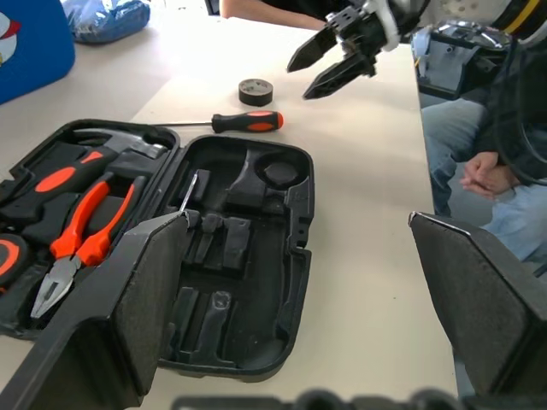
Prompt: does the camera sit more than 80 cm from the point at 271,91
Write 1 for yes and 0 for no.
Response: 0

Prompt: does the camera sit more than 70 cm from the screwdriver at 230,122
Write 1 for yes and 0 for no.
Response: 0

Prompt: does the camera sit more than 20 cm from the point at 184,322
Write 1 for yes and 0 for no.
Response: 1

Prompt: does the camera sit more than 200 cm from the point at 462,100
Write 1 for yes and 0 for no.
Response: 0

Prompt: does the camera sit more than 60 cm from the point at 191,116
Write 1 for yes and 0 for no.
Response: 0

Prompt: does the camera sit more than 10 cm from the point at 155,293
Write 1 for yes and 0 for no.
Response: 0

